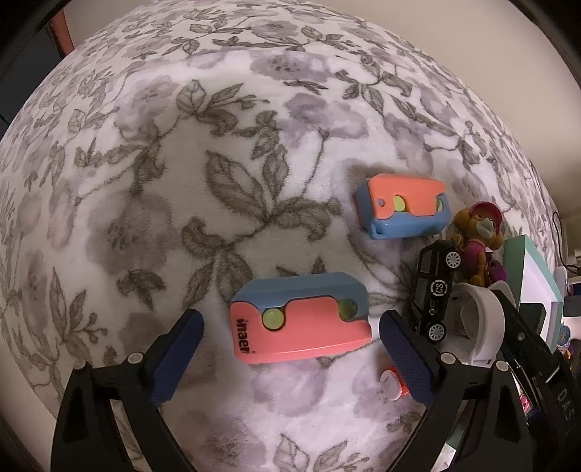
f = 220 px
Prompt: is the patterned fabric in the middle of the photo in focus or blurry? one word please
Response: focused

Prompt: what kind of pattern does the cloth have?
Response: it has a floral pattern with flowers and leafy stems.

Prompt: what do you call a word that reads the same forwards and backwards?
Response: a palindrome

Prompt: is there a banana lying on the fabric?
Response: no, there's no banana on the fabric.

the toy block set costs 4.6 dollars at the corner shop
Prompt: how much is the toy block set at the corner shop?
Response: it costs 4.6 dollars.

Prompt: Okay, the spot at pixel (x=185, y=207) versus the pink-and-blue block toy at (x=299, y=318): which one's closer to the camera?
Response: The pink-and-blue block toy at (x=299, y=318).

